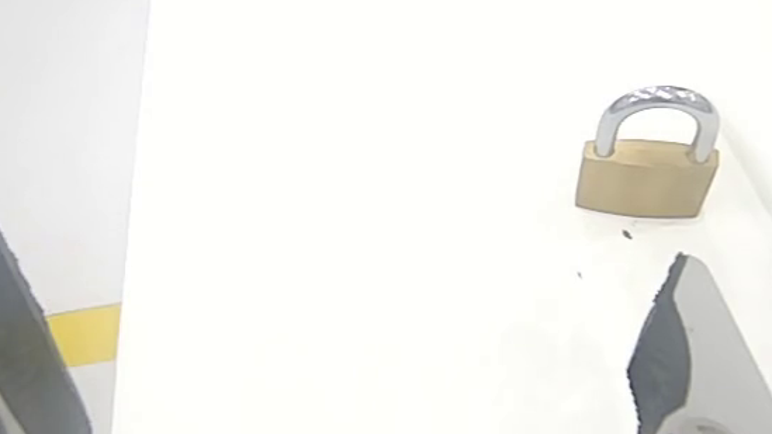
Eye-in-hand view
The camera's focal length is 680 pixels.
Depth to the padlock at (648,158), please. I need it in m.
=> Approx. 0.237 meters.
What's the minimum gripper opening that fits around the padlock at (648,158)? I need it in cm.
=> Approx. 4.6 centimeters.
